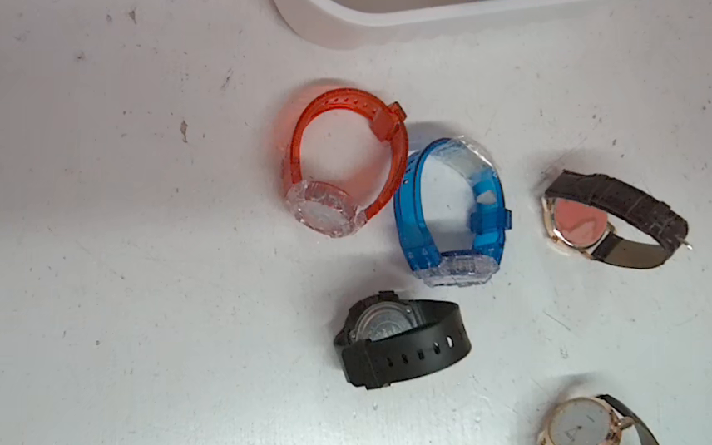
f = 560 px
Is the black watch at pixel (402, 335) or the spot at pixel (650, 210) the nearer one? black watch at pixel (402, 335)
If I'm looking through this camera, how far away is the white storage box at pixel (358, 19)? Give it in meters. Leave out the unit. 0.260
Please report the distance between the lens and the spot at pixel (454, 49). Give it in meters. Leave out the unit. 0.343
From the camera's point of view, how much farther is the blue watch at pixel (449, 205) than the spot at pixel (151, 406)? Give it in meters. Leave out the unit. 0.061
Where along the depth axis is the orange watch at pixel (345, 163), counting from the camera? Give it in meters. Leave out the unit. 0.315
